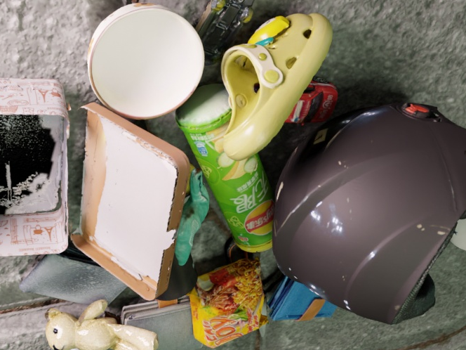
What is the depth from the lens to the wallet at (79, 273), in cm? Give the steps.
Edge pixels: (30, 268), (126, 287)
Physical span across the view ≈ 12.1 cm
Span in pixels = sqrt((126 - 30)^2 + (287 - 268)^2) = 98 px
Focal length ≈ 640 px
Distance from the camera = focal length * physical span / span in pixels = 640 * 12.1 / 98 = 79.0 cm
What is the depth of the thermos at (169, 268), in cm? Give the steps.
Edge pixels: (135, 121), (177, 298)
Physical span across the view ≈ 20.6 cm
Span in pixels = sqrt((177 - 135)^2 + (298 - 121)^2) = 182 px
Distance from the camera = focal length * physical span / span in pixels = 640 * 20.6 / 182 = 72.4 cm
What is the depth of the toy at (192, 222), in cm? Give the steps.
Edge pixels: (202, 173), (182, 266)
Physical span across the view ≈ 10.7 cm
Span in pixels = sqrt((202 - 182)^2 + (266 - 173)^2) = 95 px
Distance from the camera = focal length * physical span / span in pixels = 640 * 10.7 / 95 = 72.1 cm
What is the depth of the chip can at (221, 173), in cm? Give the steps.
Edge pixels: (194, 90), (271, 247)
Physical span across the view ≈ 20.4 cm
Span in pixels = sqrt((271 - 194)^2 + (247 - 90)^2) = 175 px
Distance from the camera = focal length * physical span / span in pixels = 640 * 20.4 / 175 = 74.6 cm
